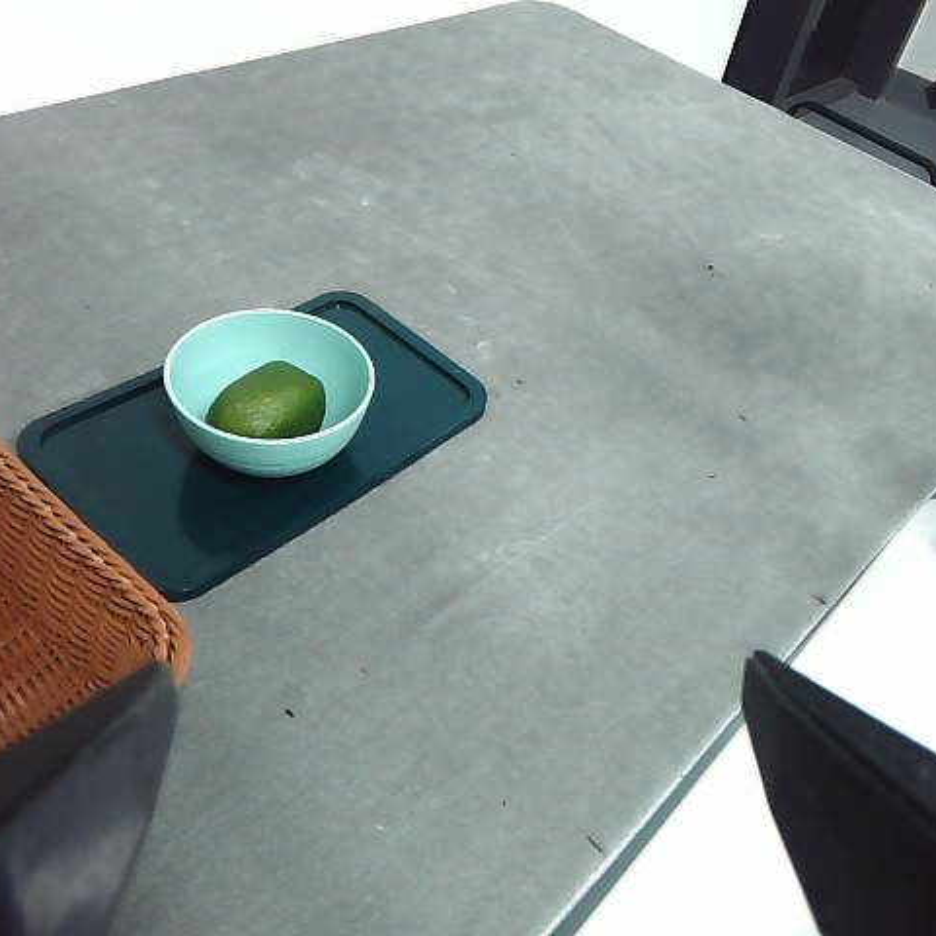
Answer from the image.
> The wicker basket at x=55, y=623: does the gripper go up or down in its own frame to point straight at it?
down
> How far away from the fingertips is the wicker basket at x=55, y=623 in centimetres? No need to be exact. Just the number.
36
